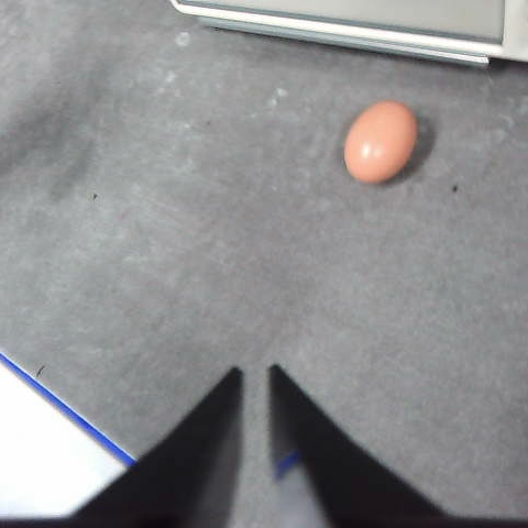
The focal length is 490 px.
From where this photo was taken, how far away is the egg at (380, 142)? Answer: 0.322 metres
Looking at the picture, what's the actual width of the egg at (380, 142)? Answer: 0.045 metres
